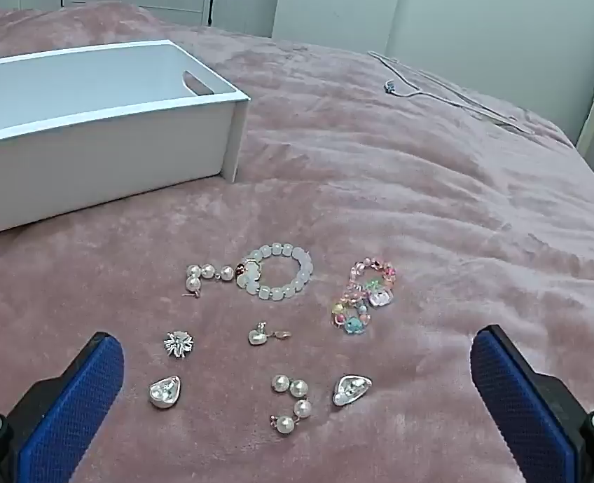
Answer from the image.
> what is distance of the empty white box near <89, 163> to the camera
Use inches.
That's 13.1 inches.
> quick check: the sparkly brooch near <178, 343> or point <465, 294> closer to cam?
The closer one is the sparkly brooch near <178, 343>.
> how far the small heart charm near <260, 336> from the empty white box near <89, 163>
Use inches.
Just about 8.0 inches.
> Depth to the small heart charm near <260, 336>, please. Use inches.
It's about 12.1 inches away.
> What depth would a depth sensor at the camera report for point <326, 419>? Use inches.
10.3 inches.
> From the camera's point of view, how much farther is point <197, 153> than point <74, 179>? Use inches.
By about 3.2 inches.
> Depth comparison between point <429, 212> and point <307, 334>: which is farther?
Point <429, 212> is farther.
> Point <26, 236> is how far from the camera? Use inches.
12.7 inches, roughly.
